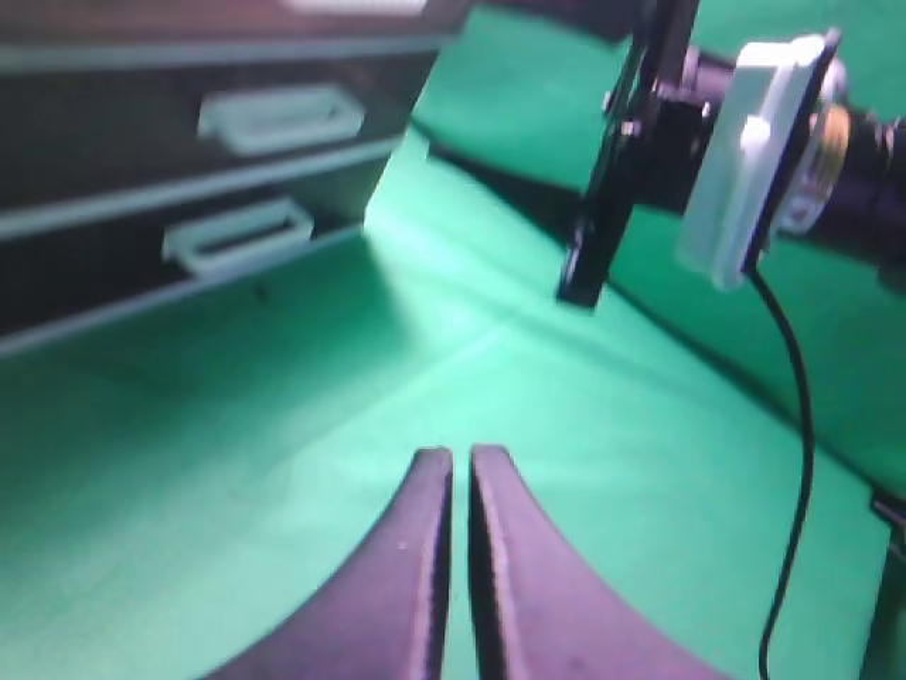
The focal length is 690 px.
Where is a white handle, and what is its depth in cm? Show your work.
Pixel: (190, 241)
Endpoints: (165, 259), (311, 221)
Apparent span = sqrt((311 - 165)**2 + (259 - 221)**2) = 151 px
True span ~ 10.2 cm
Distance from the camera = focal length * true span / apparent span = 690 * 10.2 / 151 = 46.6 cm
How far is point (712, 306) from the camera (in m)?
0.702
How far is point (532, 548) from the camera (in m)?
0.085
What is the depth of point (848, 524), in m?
0.646
